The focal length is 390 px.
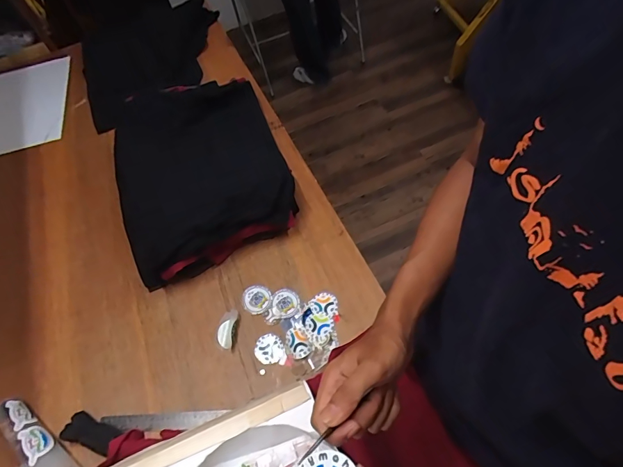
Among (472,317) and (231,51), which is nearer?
(472,317)

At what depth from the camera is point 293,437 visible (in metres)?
0.513

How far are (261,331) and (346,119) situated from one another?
5.474 ft

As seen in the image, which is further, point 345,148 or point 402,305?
point 345,148

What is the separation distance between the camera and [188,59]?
52.59 inches

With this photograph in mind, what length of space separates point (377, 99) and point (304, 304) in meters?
1.769

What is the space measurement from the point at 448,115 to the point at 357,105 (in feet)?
1.650

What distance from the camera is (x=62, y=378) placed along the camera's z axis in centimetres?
75.5

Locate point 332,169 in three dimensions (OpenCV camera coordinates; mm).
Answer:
(108, -323, 1984)

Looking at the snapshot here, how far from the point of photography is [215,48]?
1.312 m

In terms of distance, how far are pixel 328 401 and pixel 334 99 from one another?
215.0 centimetres

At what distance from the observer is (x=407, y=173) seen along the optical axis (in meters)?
1.930

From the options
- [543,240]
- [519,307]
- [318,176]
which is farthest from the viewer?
[318,176]

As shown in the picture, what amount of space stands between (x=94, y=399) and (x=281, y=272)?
16.41 inches

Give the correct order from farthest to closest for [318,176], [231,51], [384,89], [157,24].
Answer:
[384,89], [318,176], [231,51], [157,24]

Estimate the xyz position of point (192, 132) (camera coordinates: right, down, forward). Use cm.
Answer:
(-31.5, -26.7, 103.3)

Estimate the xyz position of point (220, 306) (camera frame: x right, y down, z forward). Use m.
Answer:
(-0.187, 0.149, 0.801)

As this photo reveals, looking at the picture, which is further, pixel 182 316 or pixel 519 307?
pixel 182 316

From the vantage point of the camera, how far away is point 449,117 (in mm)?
2086

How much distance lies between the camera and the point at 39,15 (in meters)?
1.281

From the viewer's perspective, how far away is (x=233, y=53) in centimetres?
132.3

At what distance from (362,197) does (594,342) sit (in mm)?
1636

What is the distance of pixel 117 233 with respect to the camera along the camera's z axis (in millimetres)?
939
